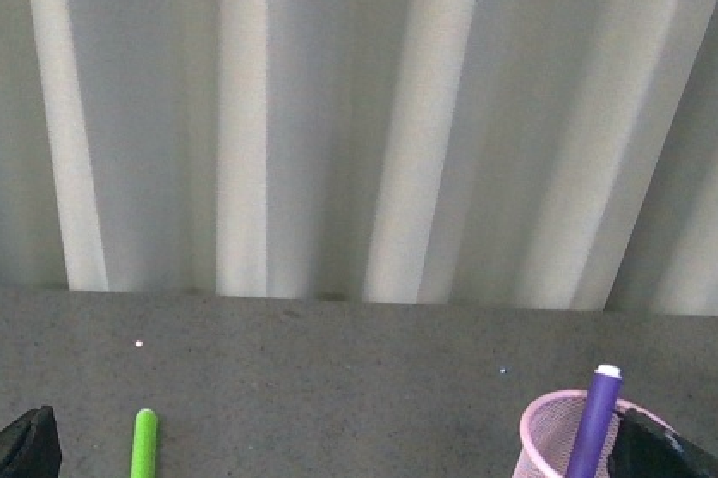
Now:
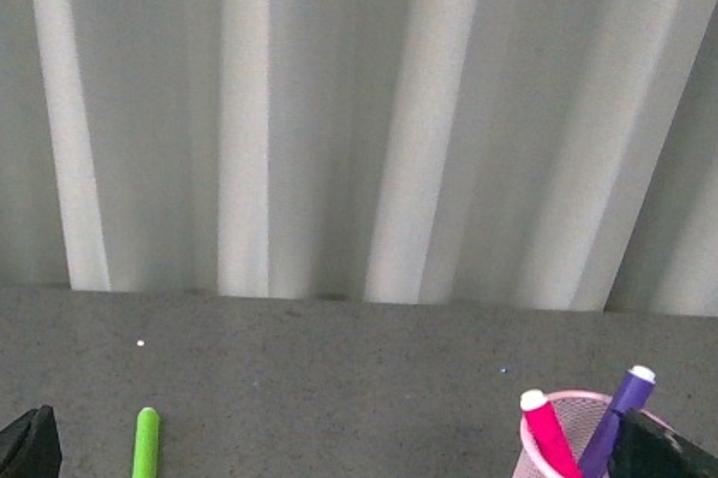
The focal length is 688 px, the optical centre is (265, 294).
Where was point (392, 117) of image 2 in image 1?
[391, 116]
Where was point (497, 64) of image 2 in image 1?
[496, 63]
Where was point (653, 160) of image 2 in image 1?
[653, 159]
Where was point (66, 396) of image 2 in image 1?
[63, 397]
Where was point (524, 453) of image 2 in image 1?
[524, 453]
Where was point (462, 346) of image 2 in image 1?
[462, 346]
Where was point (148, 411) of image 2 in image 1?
[146, 412]
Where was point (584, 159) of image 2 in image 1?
[584, 158]
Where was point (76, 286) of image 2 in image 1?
[74, 286]
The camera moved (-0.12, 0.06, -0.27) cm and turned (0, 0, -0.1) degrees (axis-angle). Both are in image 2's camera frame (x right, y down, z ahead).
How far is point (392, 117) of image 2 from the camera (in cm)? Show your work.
Same point in image 1: (391, 116)
Lens distortion: small
With the camera's turn undone = (391, 116) rotated by (0, 0, 0.1) degrees = (391, 116)
Parallax in x = 391 - 392 = -1 px, too small to triangulate
Depth by eye: about 58.5 cm
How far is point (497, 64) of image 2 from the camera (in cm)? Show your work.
Same point in image 1: (496, 63)
Lens distortion: small
With the camera's turn undone = (496, 63) rotated by (0, 0, 0.1) degrees = (496, 63)
Parallax in x = 496 - 497 = -1 px, too small to triangulate
Depth by eye: about 55.7 cm
